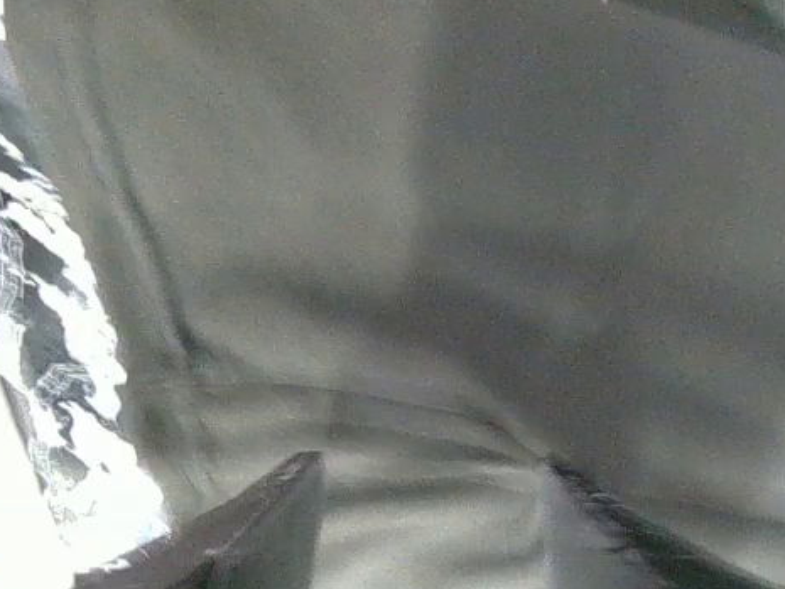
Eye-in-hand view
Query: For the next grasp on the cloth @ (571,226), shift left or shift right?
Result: right
